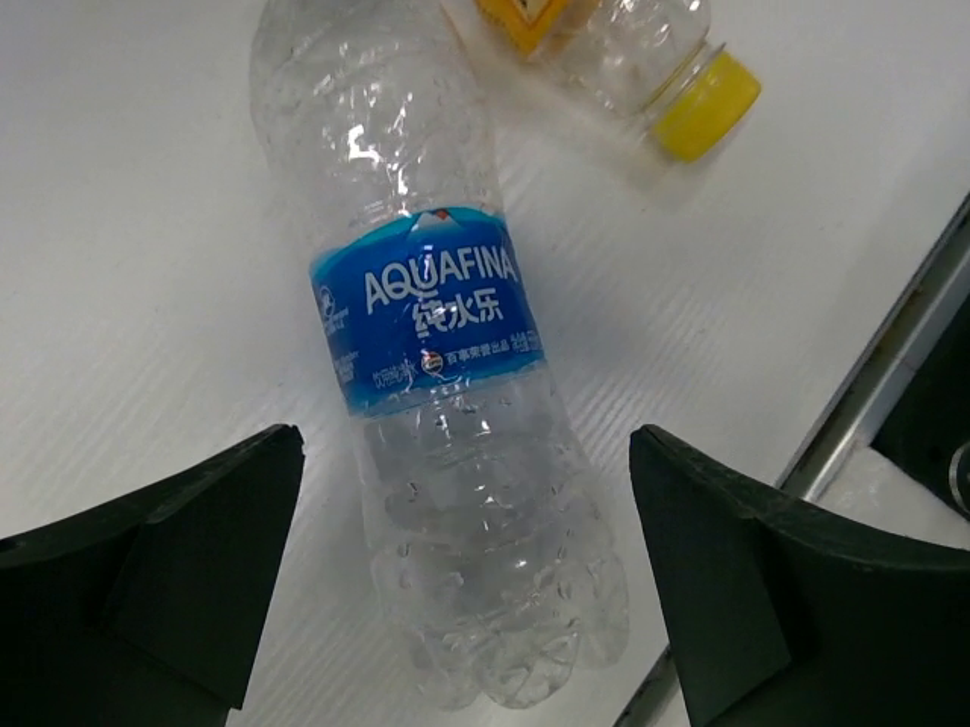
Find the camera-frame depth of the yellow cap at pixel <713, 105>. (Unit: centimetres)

18

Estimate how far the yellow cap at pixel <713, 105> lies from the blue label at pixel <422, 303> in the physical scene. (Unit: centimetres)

12

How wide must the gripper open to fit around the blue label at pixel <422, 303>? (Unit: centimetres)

5

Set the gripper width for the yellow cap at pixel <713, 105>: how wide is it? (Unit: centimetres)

2

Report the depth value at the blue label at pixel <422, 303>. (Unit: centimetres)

14

